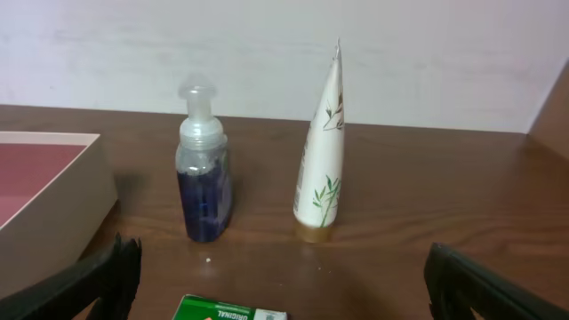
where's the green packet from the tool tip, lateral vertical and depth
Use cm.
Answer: 6.7 cm left; 12.8 cm down; 8.6 cm forward
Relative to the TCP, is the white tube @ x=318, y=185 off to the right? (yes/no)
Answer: Yes
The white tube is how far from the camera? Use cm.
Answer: Around 27.8 cm
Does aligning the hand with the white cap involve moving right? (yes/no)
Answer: No
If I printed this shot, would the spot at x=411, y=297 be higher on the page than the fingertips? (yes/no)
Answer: No
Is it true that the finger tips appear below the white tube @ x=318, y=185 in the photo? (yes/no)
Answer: Yes
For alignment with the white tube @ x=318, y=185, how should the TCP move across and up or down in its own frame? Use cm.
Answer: 3.4 cm right; 6.7 cm down
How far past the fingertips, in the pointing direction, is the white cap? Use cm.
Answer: Around 18.3 cm
